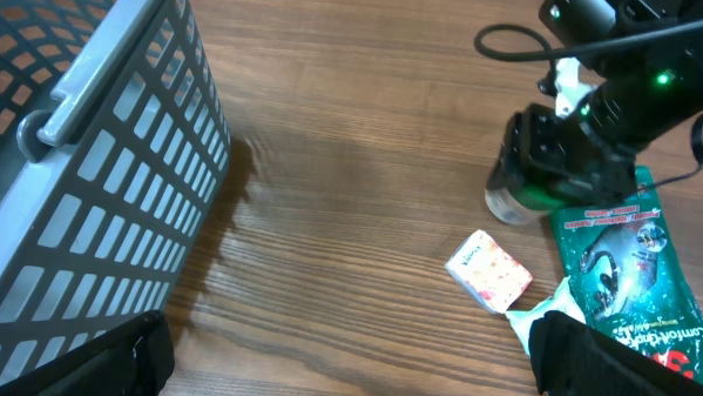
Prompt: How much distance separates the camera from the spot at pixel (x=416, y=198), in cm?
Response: Looks like 44.4 cm.

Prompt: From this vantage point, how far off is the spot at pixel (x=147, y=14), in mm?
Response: 164 mm.

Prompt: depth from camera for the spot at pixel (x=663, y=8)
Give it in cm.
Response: The camera is 21.6 cm from the spot at pixel (x=663, y=8).

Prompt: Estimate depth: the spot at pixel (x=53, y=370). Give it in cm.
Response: It's roughly 6.4 cm from the lens.

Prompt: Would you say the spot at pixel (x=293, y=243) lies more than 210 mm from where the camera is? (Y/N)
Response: Y

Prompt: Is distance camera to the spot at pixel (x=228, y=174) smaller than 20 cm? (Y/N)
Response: N

